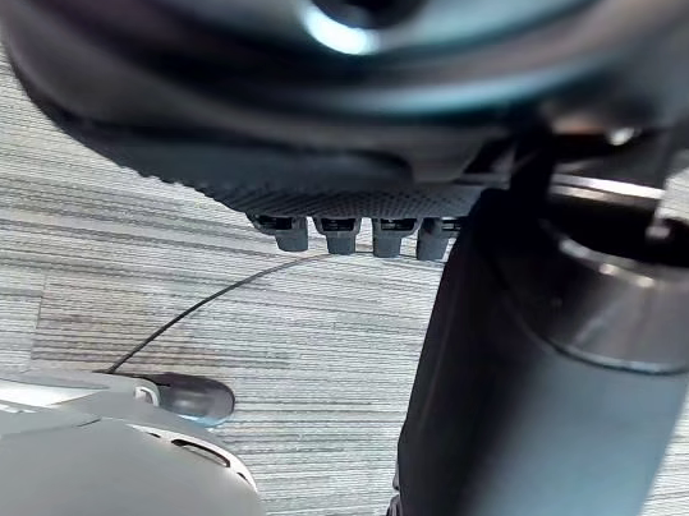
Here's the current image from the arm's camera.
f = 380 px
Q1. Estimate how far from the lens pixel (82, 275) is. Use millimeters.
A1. 529 mm

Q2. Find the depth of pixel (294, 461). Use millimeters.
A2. 553 mm

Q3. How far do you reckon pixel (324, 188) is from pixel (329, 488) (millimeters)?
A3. 606 mm

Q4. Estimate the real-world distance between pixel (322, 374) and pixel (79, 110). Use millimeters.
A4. 568 mm

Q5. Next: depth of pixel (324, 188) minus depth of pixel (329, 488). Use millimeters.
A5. -484 mm

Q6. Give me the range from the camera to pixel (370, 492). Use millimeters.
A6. 566 mm

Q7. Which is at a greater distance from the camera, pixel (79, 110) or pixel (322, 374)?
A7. Pixel (322, 374)

